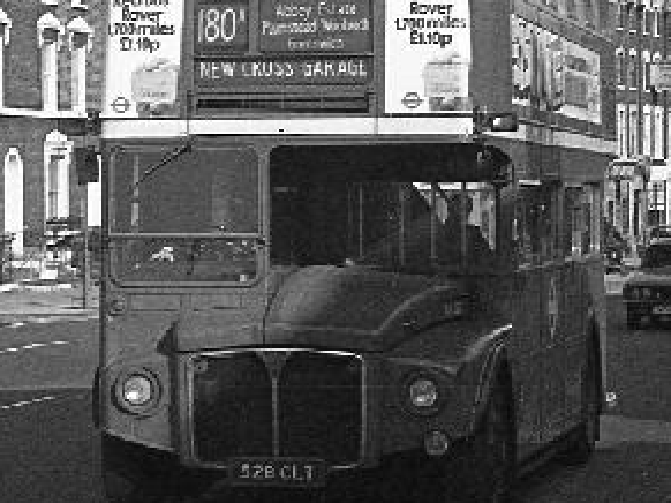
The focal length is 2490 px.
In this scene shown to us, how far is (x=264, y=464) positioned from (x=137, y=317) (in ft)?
4.18

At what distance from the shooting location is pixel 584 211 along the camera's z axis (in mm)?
20693

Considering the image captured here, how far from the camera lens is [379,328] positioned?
15.1 meters

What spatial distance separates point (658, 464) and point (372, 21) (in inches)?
255

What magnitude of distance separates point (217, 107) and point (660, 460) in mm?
7020

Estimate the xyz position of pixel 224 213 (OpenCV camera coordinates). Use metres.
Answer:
(-0.69, -0.24, 15.61)

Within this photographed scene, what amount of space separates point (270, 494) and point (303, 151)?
133 inches

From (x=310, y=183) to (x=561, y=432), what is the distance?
4352 millimetres

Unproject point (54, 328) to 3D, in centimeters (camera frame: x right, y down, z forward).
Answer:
(-531, 146, 4697)

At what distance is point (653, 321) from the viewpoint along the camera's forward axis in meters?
45.3

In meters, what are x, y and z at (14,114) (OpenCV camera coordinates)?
(-8.73, -3.74, 67.65)

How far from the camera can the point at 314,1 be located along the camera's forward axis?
1578cm

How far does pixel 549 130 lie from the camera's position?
726 inches

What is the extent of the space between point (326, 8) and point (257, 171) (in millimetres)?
1137

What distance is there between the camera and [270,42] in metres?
15.7

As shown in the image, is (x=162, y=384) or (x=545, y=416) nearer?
(x=162, y=384)

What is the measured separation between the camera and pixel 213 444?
15.2 metres

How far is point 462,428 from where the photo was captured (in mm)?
15150

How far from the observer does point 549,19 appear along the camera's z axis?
61.1 ft

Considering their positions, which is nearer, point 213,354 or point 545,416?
point 213,354
